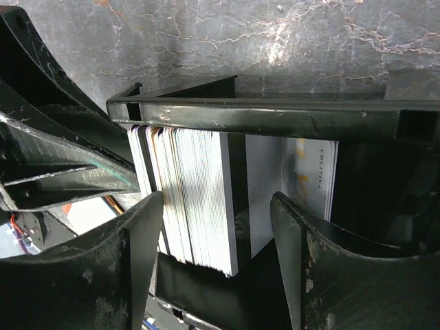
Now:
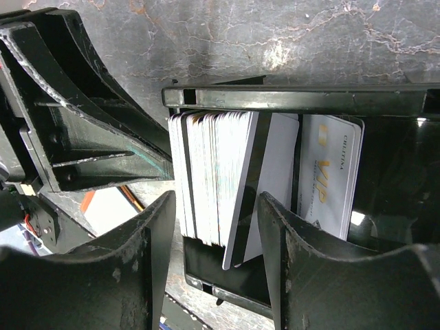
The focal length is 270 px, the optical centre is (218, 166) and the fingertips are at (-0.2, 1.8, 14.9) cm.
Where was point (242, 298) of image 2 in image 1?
[212, 326]
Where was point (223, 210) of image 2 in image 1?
[193, 227]
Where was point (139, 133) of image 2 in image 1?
[101, 143]
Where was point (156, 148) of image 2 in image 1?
[121, 160]
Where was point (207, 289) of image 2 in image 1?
[178, 313]
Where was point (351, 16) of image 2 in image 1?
[331, 8]
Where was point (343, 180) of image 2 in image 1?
[321, 200]
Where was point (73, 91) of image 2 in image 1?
[17, 103]
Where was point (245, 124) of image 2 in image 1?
[204, 139]
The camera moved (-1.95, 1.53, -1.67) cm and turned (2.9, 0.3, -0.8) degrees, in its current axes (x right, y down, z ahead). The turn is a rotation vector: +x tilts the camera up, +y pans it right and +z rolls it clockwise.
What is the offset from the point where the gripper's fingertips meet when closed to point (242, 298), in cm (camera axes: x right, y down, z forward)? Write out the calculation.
In image 1: (212, 326)
Lens distortion: small
Without the rotation = (212, 326) rotated by (-2.9, -0.3, 0.8) degrees = (208, 345)
Disparity in y = 345 - 298 = 47 px
Pixels from centre = 345 - 166 = 179 px
Depth = (focal length * move down - pixels from centre * move ahead) / disparity = (270 * 1.53 - 179 * (-1.67)) / 47 = (413.1 - (-298.93)) / 47 = 712.03 / 47 = 15.1 cm
Right of the camera = (x - centre x) * depth / focal length = (242 - 218) * 15.1 / 270 = 1.3 cm
Down from the camera = (y - centre y) * depth / focal length = (298 - 166) * 15.1 / 270 = 7.4 cm
From the fingertips = (right, down, depth) - fingertips = (1.3, 7.4, 15.1) - (-0.2, 1.8, 14.9) = (1.5, 5.6, 0.2) cm
Between the fingers? no
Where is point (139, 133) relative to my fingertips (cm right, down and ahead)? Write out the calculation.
In image 1: (101, 143)
Lens distortion: small
Without the rotation = (101, 143) rotated by (-2.9, -0.3, 0.8) degrees = (100, 155)
Disparity in x = 100 - 139 = -39 px
Pixels from centre = 100 - 218 = -118 px
Depth = (focal length * move right - pixels from centre * move ahead) / disparity = (270 * (-1.95) - (-118) * (-1.67)) / (-39) = (-526.5 - 197.06) / (-39) = -723.56 / (-39) = 18.6 cm
Right of the camera = (x - centre x) * depth / focal length = (139 - 218) * 18.6 / 270 = -5.4 cm
Down from the camera = (y - centre y) * depth / focal length = (133 - 166) * 18.6 / 270 = -2.3 cm
From the fingertips = (right, down, depth) - fingertips = (-5.4, -2.3, 18.6) - (-0.2, 1.8, 14.9) = (-5.2, -4.1, 3.7) cm
Between the fingers? no
